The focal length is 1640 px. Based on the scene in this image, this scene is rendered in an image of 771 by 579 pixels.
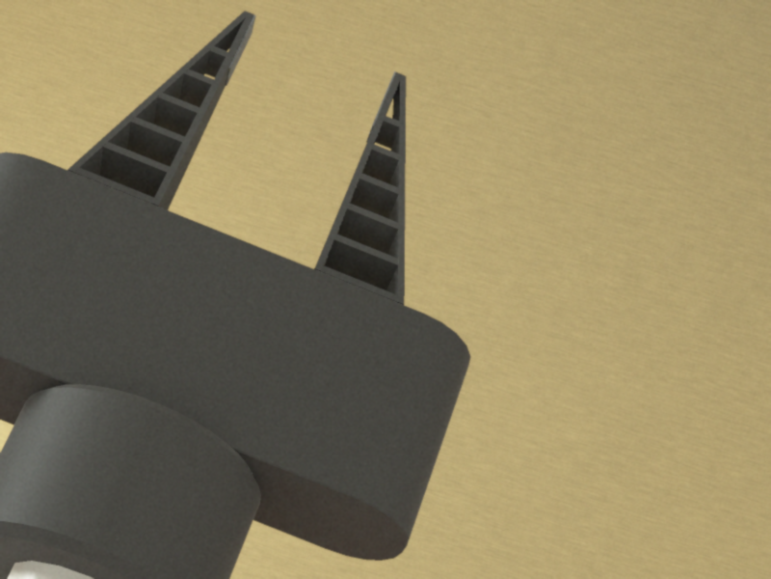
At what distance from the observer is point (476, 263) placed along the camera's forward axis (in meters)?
1.68

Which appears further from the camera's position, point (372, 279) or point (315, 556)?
point (315, 556)

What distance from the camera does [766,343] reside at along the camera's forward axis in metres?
1.67

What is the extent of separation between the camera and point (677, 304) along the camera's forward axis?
168.1 cm

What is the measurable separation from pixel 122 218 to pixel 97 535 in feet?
0.34

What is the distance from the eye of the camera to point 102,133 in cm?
170.5

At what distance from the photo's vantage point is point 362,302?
0.48m

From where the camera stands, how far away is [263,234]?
1.68m

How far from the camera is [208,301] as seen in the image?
474 millimetres

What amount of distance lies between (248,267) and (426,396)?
0.06 m

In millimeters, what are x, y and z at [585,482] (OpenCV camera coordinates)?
(197, 190, 1610)

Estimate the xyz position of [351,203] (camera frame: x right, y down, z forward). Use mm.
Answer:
(-11, -28, 534)

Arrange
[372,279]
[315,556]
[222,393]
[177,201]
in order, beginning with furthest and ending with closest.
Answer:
[177,201] → [315,556] → [372,279] → [222,393]

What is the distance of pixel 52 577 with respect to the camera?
1.419 feet

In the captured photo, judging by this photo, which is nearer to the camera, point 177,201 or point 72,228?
point 72,228

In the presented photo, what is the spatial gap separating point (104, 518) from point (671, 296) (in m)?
1.31

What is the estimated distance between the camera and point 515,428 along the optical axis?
5.330 feet

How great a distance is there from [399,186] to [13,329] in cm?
13.4

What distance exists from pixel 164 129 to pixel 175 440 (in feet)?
0.38

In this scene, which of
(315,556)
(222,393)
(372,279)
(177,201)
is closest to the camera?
(222,393)

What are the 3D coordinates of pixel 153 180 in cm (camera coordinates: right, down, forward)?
(-7.2, -3.4, 51.1)

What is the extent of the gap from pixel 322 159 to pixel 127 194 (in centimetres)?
123.1
